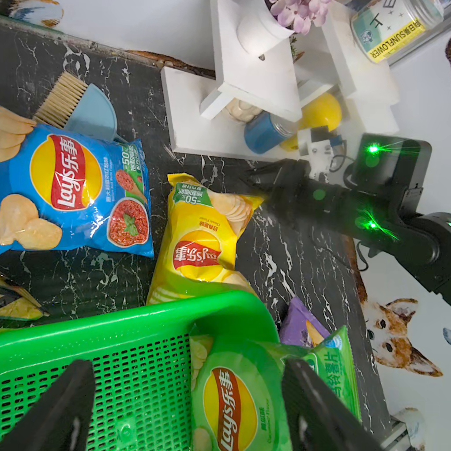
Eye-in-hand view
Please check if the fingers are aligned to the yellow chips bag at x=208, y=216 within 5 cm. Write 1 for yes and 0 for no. 0
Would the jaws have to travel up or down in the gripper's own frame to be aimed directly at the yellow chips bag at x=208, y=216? Move down.
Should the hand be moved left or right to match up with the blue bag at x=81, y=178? My answer: left.
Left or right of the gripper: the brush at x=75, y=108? Looks like left.
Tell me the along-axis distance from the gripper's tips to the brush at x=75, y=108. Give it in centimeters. Something like 38.1 cm.
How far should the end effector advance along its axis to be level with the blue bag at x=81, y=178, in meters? 0.247 m.
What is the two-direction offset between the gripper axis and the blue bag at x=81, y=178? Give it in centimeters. Shift 12.2 cm left and 3.3 cm down.
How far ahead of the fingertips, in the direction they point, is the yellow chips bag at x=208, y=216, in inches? 11.8 in from the fingertips.
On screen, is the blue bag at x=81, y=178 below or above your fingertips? In the frame, the blue bag at x=81, y=178 is above the fingertips.
